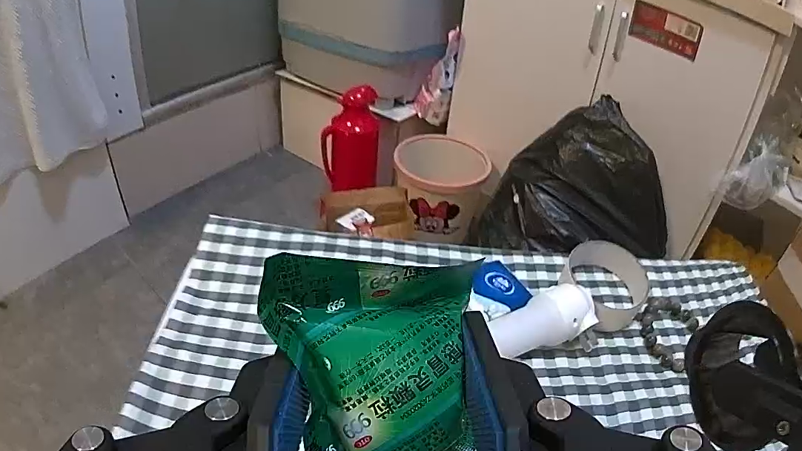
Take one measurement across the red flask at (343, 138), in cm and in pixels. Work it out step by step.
Real size ≈ 14.6 cm
Edge pixels: (320, 138), (378, 138)
Apparent size = 378 - 320 = 58 px
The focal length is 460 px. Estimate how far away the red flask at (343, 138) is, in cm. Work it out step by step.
Depth = focal length × real size / apparent size = 460 × 14.6 / 58 = 115.8 cm
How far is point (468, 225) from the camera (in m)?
1.093
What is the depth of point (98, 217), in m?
1.075
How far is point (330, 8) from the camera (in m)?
1.109
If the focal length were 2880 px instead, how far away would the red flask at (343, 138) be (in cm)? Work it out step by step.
Depth = focal length × real size / apparent size = 2880 × 14.6 / 58 = 725.0 cm
